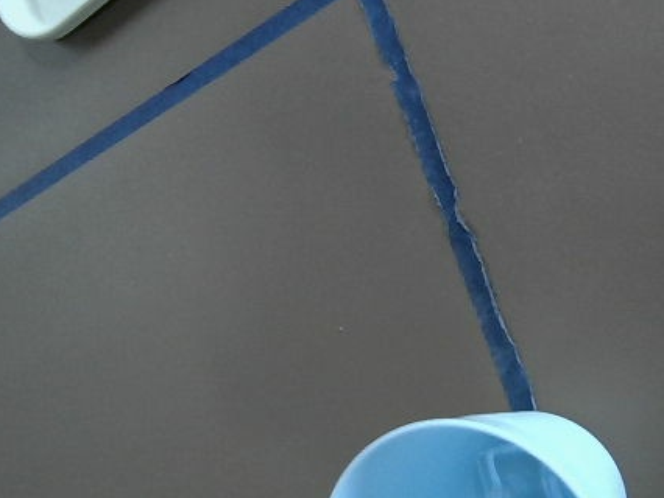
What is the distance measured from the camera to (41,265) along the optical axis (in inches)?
14.46

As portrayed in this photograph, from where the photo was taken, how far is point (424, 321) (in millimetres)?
264

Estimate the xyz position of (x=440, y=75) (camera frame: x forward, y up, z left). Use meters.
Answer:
(0.267, 0.064, -0.040)

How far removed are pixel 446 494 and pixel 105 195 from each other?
8.40 inches

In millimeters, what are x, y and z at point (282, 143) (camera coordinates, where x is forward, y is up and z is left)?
(300, 43, 20)

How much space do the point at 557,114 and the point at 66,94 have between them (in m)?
0.239

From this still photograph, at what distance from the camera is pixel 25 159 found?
37.6 centimetres

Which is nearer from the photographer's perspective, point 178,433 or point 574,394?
point 574,394

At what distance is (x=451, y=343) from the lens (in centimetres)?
25.9

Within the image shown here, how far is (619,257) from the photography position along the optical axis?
23.1 centimetres

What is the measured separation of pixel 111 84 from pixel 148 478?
0.182 m

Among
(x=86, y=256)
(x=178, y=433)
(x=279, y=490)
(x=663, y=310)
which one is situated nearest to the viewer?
(x=663, y=310)

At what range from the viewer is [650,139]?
0.229 m

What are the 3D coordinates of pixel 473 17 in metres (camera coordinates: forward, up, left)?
(0.262, 0.084, -0.051)

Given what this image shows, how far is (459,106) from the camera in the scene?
0.263m

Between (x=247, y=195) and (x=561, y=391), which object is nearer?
(x=561, y=391)

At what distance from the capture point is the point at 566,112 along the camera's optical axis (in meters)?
0.243

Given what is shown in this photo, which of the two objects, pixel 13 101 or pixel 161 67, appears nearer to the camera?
pixel 161 67

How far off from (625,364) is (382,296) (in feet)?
0.300

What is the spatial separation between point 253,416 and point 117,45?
0.183 m

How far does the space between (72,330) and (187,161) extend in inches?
4.07

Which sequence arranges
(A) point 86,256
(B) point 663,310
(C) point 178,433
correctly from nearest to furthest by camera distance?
(B) point 663,310 < (C) point 178,433 < (A) point 86,256

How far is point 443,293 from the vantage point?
262mm
